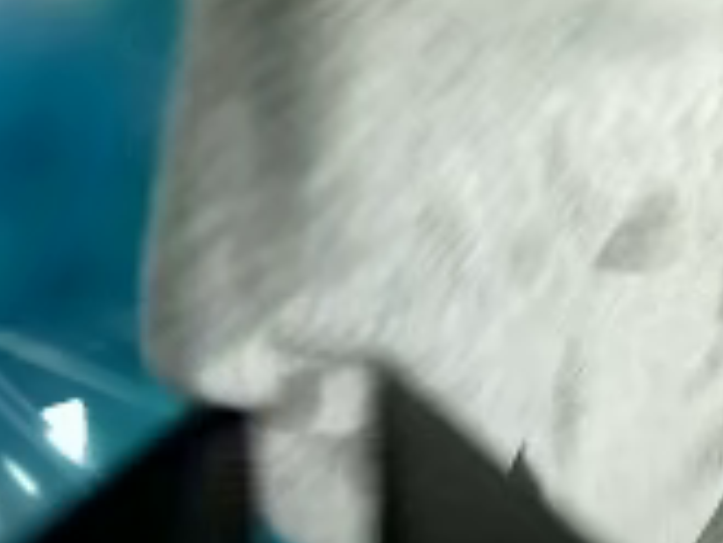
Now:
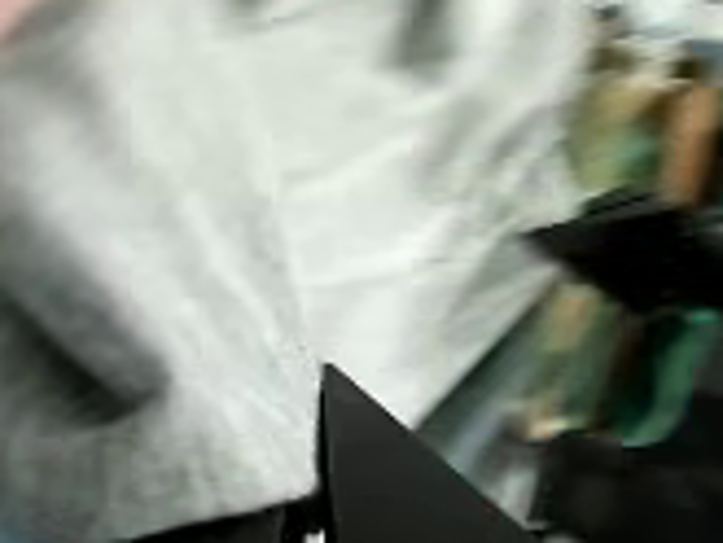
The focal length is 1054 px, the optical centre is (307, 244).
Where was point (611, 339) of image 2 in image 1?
out of view
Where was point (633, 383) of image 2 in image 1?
out of view
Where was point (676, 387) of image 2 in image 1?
out of view
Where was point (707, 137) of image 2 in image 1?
out of view
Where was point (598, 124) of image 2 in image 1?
out of view
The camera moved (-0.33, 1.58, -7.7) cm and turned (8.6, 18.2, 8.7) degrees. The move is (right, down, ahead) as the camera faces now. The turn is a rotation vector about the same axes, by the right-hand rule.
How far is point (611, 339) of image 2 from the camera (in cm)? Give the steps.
Match in image 1: out of view, so can't triangulate
Depth ≈ 96.5 cm
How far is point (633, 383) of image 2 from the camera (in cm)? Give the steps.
Match in image 1: out of view, so can't triangulate
Depth ≈ 96.3 cm
